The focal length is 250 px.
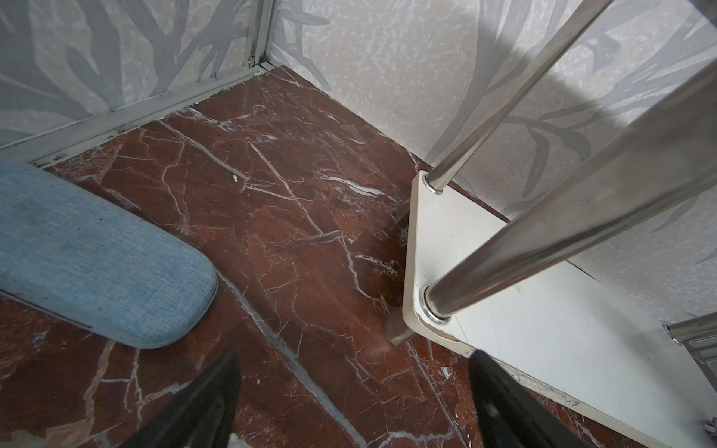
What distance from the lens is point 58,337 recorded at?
144 mm

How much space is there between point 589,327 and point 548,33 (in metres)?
0.39

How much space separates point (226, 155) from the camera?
0.28 m

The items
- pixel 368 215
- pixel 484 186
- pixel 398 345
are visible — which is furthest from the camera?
pixel 484 186

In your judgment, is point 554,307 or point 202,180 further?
point 554,307

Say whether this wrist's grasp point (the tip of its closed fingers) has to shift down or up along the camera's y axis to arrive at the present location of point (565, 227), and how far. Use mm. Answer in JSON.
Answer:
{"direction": "up", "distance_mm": 48}

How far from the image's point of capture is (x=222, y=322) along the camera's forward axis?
0.18 m

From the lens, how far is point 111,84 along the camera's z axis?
28.9cm

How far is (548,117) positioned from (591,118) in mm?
66

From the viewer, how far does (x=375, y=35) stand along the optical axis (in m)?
0.44

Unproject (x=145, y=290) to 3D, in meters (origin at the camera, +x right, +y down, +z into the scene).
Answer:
(-0.123, 0.037, 0.146)

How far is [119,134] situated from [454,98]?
0.48m

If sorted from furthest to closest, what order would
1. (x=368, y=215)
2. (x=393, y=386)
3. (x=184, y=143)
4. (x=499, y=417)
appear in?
1. (x=368, y=215)
2. (x=184, y=143)
3. (x=393, y=386)
4. (x=499, y=417)

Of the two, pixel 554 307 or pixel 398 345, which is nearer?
pixel 398 345

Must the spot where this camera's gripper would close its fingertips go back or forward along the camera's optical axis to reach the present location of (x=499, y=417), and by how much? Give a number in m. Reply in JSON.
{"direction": "back", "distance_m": 0.018}

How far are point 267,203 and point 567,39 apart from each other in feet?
0.96

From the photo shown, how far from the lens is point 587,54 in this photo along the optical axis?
1.258 ft

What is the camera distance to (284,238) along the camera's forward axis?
0.825 feet

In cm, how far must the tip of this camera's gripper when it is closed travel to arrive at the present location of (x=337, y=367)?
12.5

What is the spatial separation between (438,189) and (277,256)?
201 mm

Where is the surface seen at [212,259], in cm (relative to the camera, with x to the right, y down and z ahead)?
(-11.9, 2.8, 20.8)

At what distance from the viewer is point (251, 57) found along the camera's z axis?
47.6 cm

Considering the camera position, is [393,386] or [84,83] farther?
[84,83]

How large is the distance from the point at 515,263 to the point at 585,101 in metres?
0.45

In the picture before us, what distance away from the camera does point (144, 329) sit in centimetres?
14.0

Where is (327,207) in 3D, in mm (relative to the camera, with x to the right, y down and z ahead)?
(-36, -18, 305)

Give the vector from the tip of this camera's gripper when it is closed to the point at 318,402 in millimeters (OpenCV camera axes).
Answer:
(-27, 72, 89)
